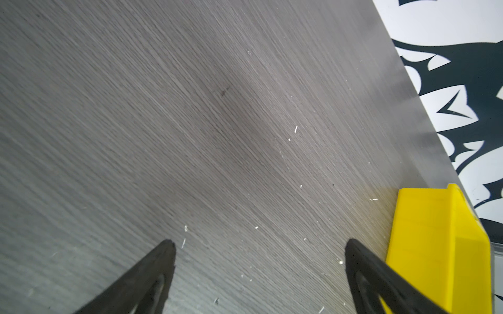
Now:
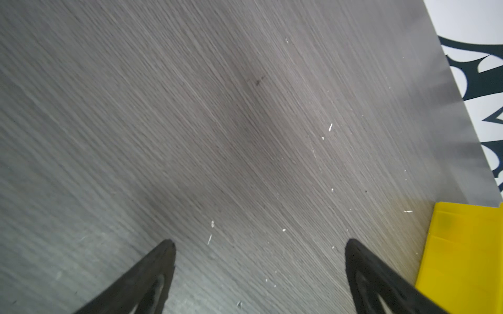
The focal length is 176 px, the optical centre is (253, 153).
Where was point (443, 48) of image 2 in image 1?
[397, 50]
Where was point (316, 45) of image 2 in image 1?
[277, 54]
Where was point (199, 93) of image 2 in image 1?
[166, 107]
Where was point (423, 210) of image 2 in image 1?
[388, 197]
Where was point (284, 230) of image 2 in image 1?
[256, 227]
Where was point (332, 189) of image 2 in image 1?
[301, 186]
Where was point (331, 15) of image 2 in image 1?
[290, 26]
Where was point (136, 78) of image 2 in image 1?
[101, 97]
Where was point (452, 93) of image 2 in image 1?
[408, 90]
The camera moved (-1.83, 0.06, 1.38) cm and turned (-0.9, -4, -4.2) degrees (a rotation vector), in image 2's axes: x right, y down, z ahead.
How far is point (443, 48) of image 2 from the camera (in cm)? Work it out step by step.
In image 1: (397, 50)
Lens distortion: small, but non-square pixels can throw off triangulation
Estimated depth ~ 38.4 cm
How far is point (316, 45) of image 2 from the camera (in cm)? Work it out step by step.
In image 1: (277, 54)
Lens distortion: small, but non-square pixels can throw off triangulation
Estimated depth ~ 20.7 cm
